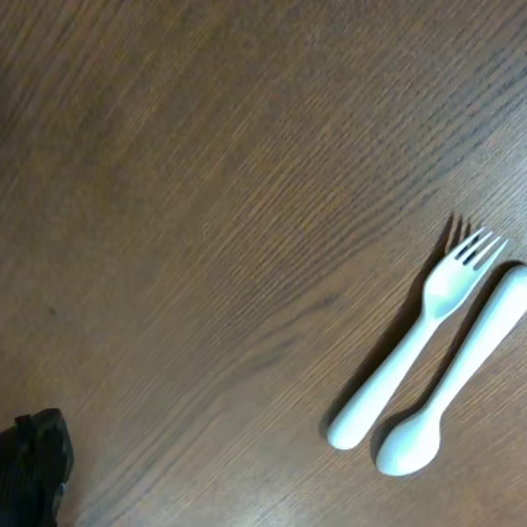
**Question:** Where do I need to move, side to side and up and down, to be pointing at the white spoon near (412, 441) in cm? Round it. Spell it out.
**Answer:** Seven centimetres to the right and fifteen centimetres down.

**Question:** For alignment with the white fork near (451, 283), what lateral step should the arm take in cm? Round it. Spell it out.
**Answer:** Eight centimetres to the right.

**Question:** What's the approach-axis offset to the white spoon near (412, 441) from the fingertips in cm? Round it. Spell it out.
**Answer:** Fifteen centimetres.

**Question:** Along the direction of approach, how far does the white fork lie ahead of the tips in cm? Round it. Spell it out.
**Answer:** Sixteen centimetres.

